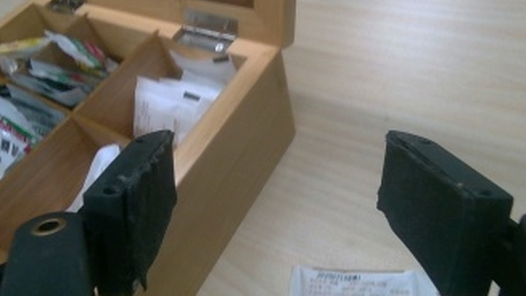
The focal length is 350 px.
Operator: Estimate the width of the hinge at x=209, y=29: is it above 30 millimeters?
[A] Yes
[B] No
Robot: B
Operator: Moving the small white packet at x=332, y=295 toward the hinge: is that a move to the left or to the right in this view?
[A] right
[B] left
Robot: B
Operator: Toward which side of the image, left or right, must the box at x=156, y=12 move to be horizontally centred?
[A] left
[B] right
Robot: B
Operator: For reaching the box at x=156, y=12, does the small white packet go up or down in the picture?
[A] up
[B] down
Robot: A
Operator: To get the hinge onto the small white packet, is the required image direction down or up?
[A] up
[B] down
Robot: B
